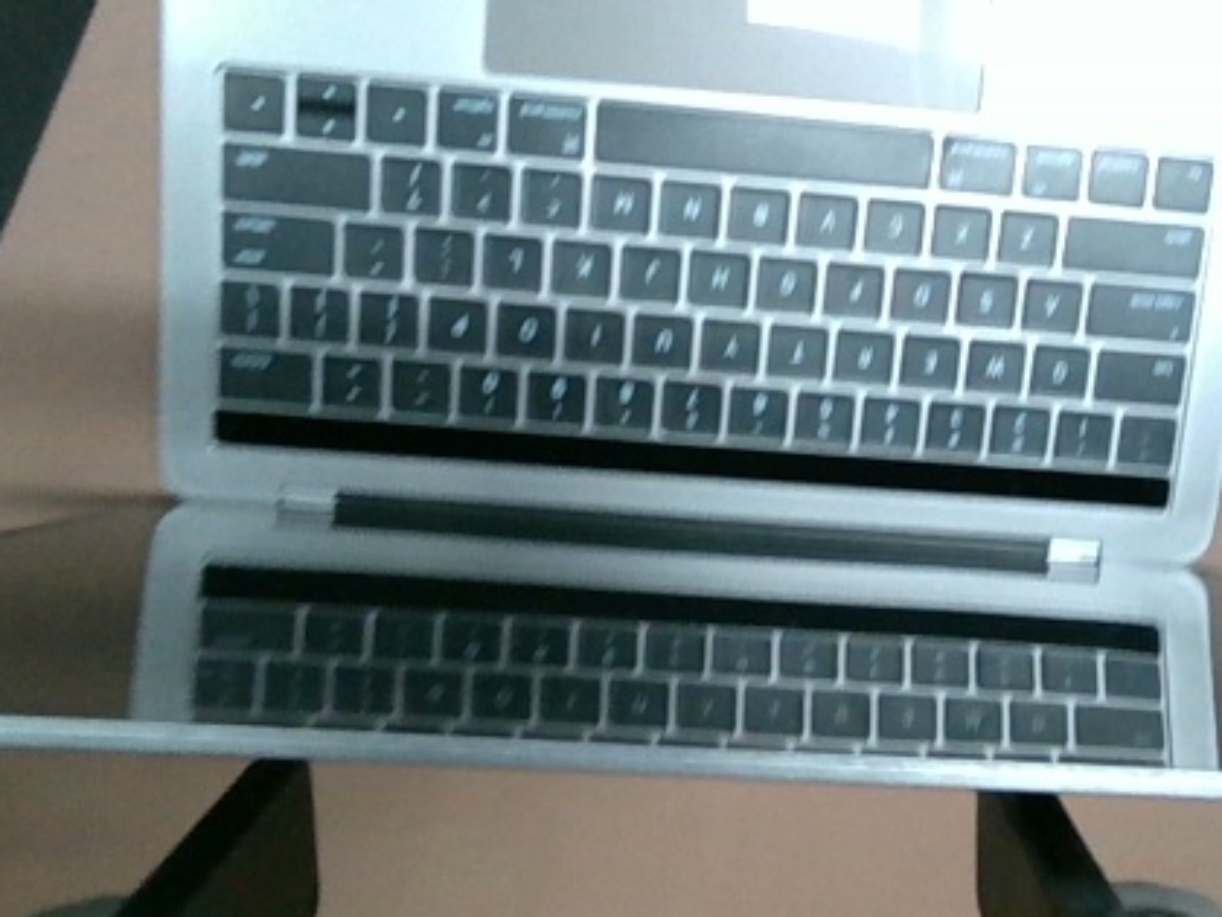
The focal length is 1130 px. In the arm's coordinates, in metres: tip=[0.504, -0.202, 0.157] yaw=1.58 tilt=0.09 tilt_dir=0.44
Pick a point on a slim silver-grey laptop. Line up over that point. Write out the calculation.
Slim silver-grey laptop: at (717, 167)
Where the gripper would land: (656, 635)
Error right in the image ≈ 0.017 m
Error up in the image ≈ 0.086 m
Image right, in the arm's axes = (cos(yaw), sin(yaw)) = (cos(1.58), sin(1.58)) = (-0.009, 1.000)
Image up, in the arm's axes = (-sin(yaw), cos(yaw)) = (-1.000, -0.009)
Move = error right × image right + error up × image up = 0.017 × (-0.009, 1.000) + 0.086 × (-1.000, -0.009) = (-0.086, 0.016) m
New position = tip + move = (0.504, -0.202) + (-0.086, 0.016) = (0.418, -0.186) m
Length of the move = √((-0.086)² + 0.016²) = 0.087 m
Lined up already (within 0.02 m)? 0.087 ≥ 0.02, so no
